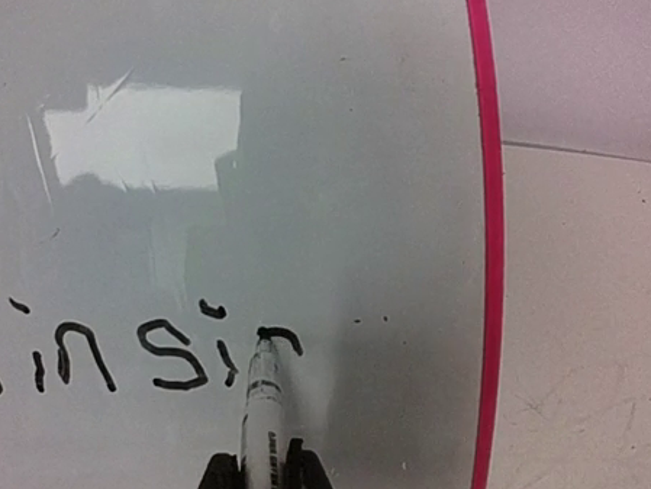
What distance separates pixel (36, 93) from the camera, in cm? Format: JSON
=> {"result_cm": 12.1}
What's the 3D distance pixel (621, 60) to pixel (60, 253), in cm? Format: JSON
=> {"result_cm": 54.1}
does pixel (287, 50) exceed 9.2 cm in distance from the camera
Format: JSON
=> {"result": true}
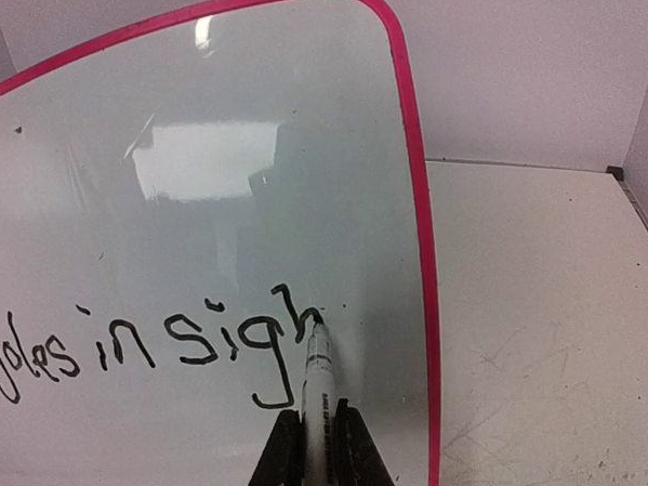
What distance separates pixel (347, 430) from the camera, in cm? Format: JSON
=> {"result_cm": 8.2}
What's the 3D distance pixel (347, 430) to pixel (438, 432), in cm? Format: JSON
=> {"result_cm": 10.6}
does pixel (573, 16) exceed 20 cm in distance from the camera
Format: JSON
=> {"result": true}
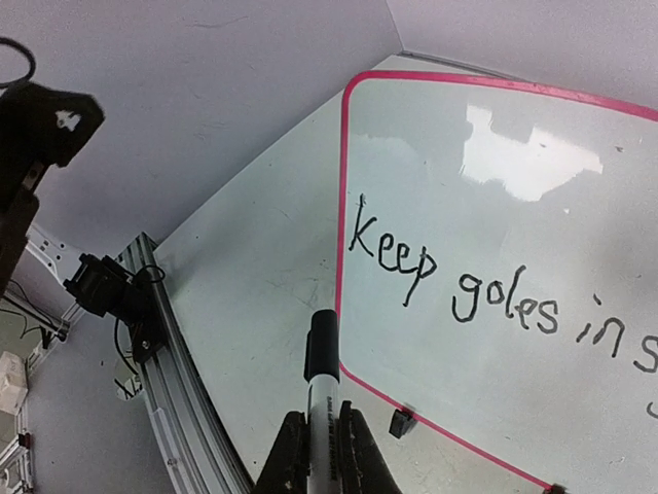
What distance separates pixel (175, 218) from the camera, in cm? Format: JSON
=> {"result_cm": 71.0}
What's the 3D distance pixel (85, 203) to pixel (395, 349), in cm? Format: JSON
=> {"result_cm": 62.6}
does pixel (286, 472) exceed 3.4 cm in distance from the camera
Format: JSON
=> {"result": true}
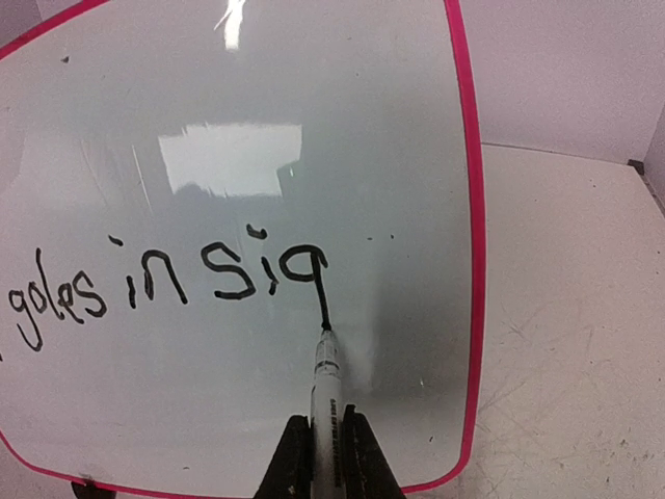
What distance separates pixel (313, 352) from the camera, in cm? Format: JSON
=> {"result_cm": 15.0}
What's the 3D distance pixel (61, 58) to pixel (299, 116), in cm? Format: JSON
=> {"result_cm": 11.1}
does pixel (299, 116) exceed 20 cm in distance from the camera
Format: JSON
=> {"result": false}
